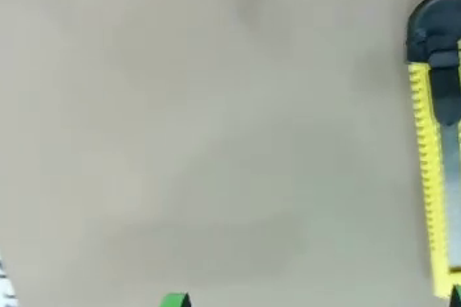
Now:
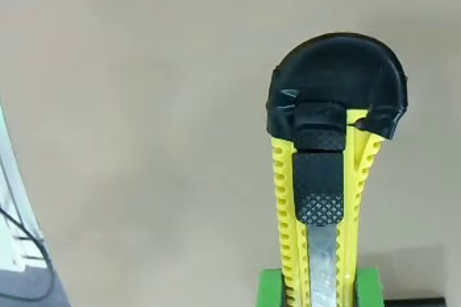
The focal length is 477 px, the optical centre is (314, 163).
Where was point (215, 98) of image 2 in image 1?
[198, 152]
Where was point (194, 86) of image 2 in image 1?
[174, 136]
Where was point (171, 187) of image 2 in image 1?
[147, 251]
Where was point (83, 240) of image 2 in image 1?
[52, 297]
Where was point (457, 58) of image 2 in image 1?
out of view
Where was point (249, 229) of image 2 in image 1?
[236, 305]
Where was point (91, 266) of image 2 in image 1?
out of view
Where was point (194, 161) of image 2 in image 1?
[173, 223]
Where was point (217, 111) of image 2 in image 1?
[201, 167]
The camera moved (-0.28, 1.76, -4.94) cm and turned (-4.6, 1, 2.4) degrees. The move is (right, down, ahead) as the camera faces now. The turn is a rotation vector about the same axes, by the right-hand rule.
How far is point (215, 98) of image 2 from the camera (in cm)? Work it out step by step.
In image 1: (198, 152)
Lens distortion: small
Without the rotation = (198, 152) rotated by (4.6, -1, -2.4) degrees = (187, 119)
Shift in x = 187 − 215 = -28 px
Pixels from centre = 187 − 314 = -127 px
Depth = (focal length × move right − pixels from centre × move ahead) / shift = (477 × (-0.28) − (-127) × (-4.94)) / (-28) = (-133.56 − 627.38) / (-28) = -760.94 / (-28) = 27.2 cm
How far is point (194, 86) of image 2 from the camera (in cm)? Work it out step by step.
In image 1: (174, 136)
Lens distortion: small
Without the rotation = (174, 136) rotated by (4.6, -1, -2.4) degrees = (162, 103)
Shift in x = 162 − 194 = -32 px
Pixels from centre = 162 − 314 = -152 px
Depth = (focal length × move right − pixels from centre × move ahead) / shift = (477 × (-0.28) − (-152) × (-4.94)) / (-32) = (-133.56 − 750.88) / (-32) = -884.44 / (-32) = 27.6 cm
